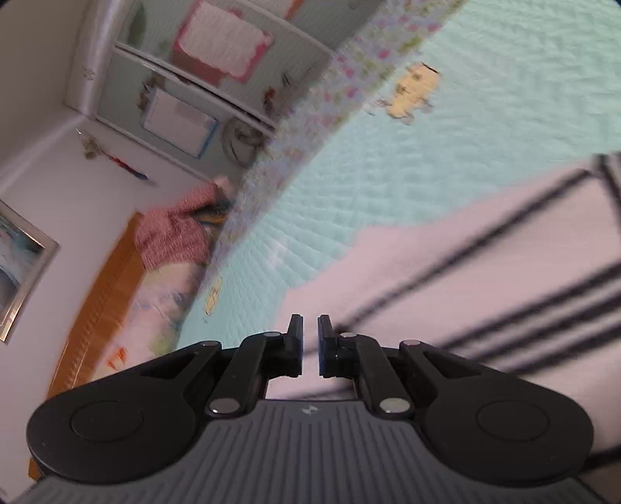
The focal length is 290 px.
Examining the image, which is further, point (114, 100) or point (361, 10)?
point (114, 100)

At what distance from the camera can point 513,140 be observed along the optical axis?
0.337 ft

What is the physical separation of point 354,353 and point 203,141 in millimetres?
2381

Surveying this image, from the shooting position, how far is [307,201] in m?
0.27

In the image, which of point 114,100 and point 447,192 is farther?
point 114,100

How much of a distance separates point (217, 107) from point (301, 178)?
76.70 inches

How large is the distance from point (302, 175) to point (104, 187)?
190.6 centimetres

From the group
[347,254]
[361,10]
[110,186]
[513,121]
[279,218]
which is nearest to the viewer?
[513,121]

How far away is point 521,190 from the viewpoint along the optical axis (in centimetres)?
9.1

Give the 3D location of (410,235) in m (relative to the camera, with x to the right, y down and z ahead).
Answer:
(0.047, -0.009, 0.134)

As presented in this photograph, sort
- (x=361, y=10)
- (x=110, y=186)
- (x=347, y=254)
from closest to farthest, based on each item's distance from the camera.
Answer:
(x=347, y=254) < (x=361, y=10) < (x=110, y=186)

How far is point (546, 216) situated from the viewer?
0.253 ft

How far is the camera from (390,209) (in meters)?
0.16

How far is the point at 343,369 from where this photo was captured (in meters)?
0.09

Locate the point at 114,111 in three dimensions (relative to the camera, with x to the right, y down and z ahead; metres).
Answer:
(-1.685, -1.211, 1.806)

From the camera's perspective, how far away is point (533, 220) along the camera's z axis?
8.1 centimetres

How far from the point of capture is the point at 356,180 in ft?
0.70

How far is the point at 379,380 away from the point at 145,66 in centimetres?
240.1

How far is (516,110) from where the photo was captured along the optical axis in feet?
0.35

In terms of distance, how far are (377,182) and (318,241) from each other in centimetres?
6.2

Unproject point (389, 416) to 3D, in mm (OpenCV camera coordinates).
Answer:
(16, 34, 52)

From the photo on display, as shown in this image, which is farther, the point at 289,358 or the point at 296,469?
the point at 289,358

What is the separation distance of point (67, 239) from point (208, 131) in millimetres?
1320
